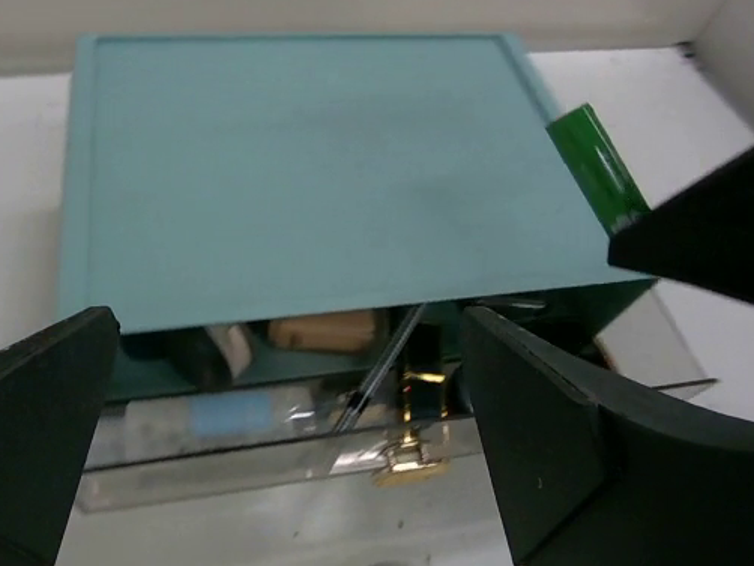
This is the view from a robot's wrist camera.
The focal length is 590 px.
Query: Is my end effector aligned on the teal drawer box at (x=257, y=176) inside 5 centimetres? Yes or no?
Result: no
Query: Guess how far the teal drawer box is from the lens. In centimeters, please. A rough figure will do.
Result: Roughly 34 centimetres from the viewpoint.
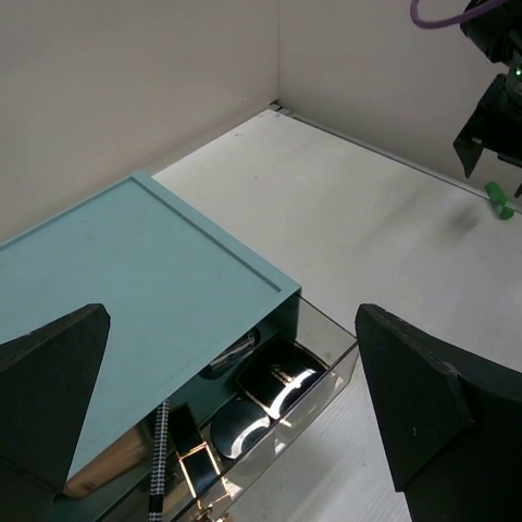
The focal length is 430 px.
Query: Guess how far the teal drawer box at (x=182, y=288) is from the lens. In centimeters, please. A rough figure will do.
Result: Roughly 34 centimetres from the viewpoint.
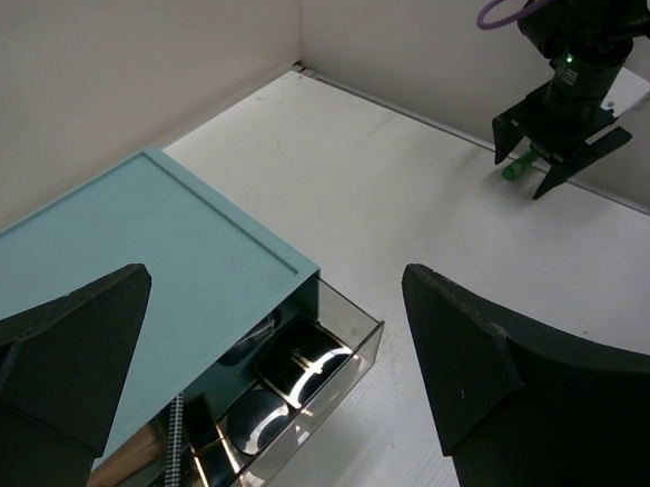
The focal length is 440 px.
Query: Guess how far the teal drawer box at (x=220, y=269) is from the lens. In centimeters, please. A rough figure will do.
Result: Roughly 34 centimetres from the viewpoint.
